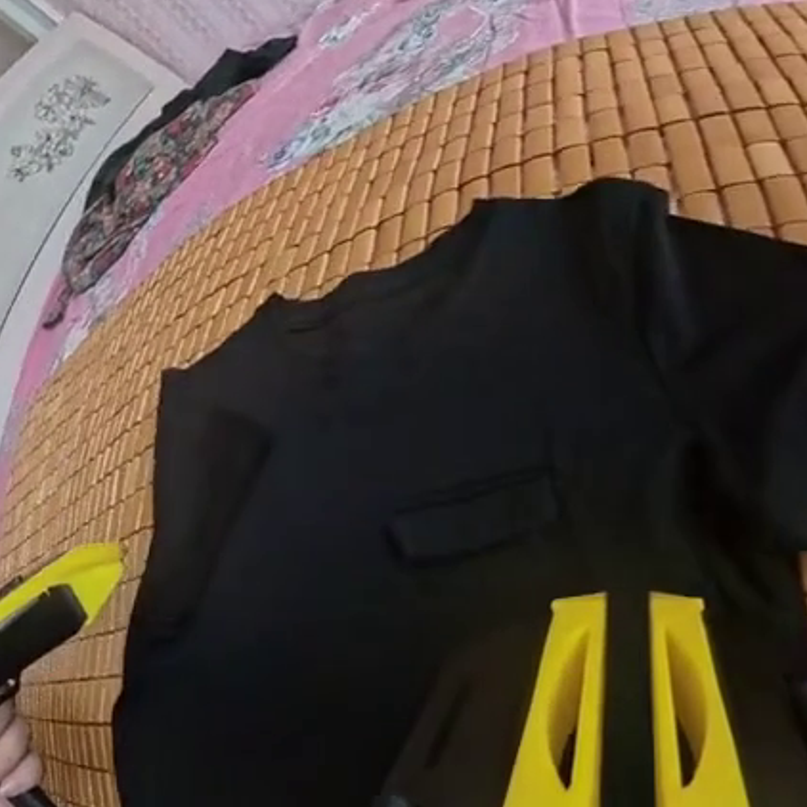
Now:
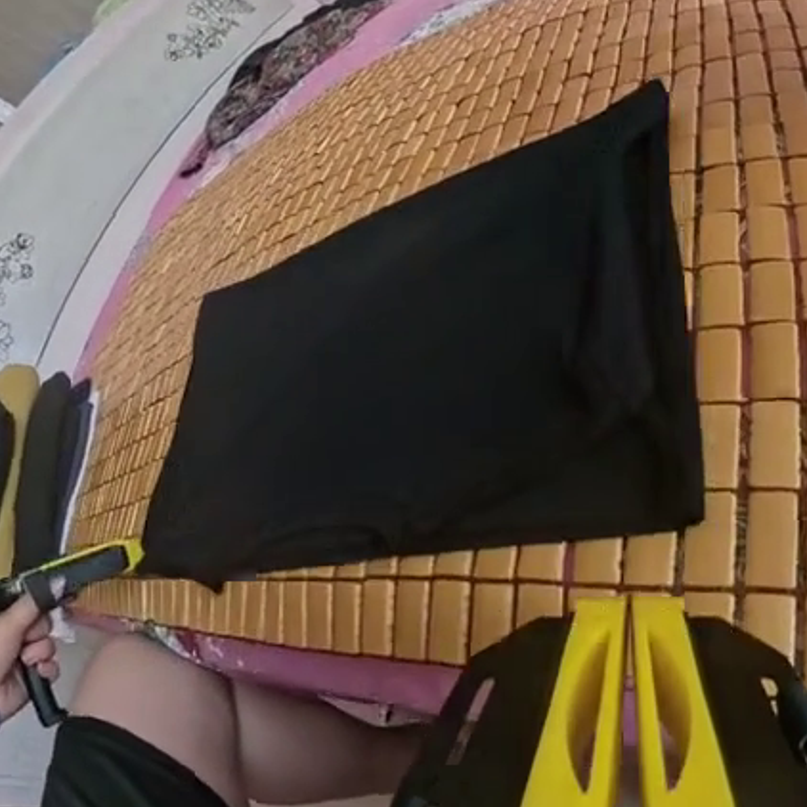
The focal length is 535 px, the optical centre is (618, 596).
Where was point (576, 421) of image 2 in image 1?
out of view
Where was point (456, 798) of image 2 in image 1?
on the gripper
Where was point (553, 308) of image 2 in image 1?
out of view
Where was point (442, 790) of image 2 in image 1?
on the gripper
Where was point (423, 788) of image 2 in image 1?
on the gripper
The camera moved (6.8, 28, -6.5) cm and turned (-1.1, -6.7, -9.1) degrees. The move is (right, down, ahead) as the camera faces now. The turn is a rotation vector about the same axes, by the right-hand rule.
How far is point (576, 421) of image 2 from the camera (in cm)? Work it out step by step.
Same point in image 1: out of view, so can't triangulate
Estimated depth ≈ 23.1 cm
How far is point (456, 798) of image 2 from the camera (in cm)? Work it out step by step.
Same point in image 1: it moves with the camera, so can't triangulate
Estimated depth ≈ 7.3 cm
